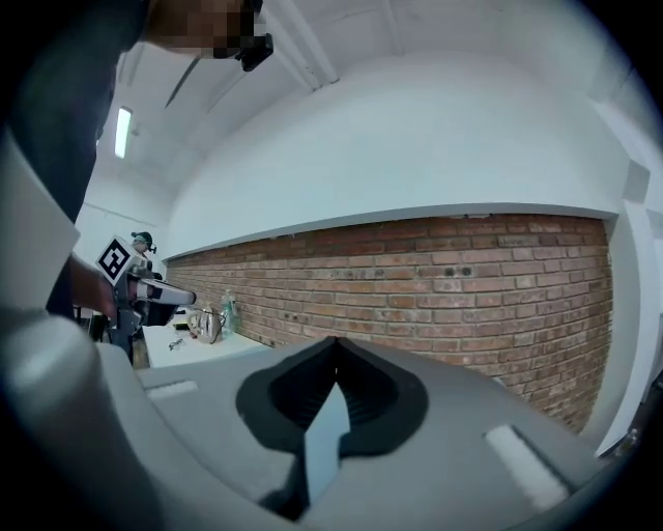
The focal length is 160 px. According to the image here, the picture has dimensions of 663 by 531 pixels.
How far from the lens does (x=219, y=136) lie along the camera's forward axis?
58.60 inches

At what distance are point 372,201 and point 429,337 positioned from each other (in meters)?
0.56

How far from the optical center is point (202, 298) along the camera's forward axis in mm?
1254

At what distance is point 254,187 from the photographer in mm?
911

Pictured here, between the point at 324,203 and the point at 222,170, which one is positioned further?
the point at 222,170

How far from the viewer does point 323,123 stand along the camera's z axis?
756mm

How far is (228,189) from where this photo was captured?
3.599 feet

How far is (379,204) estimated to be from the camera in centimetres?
54.2

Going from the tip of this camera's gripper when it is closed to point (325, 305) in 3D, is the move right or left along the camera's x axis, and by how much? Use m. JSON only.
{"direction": "left", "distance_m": 0.037}

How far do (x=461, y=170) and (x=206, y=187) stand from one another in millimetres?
2217

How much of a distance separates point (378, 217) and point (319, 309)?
0.48m

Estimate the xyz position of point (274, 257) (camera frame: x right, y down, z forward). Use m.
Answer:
(-0.363, -0.032, 0.899)

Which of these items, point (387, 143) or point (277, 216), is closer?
point (387, 143)

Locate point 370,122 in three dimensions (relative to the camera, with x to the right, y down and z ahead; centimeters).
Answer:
(17.4, -69.5, 62.0)

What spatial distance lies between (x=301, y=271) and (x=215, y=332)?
24.55 inches

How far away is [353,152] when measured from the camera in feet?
2.06

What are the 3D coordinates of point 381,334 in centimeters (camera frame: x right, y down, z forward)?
(18.7, 28.7, 58.9)

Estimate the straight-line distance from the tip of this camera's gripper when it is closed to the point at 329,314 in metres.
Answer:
0.62

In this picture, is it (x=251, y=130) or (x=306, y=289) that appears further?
(x=251, y=130)

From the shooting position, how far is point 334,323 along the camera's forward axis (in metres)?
0.68

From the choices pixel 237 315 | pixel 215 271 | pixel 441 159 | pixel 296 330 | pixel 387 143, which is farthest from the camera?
pixel 215 271

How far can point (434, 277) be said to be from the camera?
545mm

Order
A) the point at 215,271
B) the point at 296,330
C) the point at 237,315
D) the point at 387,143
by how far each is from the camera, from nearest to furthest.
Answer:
the point at 387,143, the point at 296,330, the point at 237,315, the point at 215,271

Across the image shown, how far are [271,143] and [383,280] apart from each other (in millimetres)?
1198

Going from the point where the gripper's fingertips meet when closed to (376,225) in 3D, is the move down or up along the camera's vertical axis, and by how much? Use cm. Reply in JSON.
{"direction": "up", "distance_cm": 21.9}

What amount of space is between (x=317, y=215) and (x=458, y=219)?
0.59 metres

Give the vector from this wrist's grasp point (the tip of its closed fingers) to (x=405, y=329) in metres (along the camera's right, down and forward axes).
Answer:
(0.279, 0.204, 0.449)
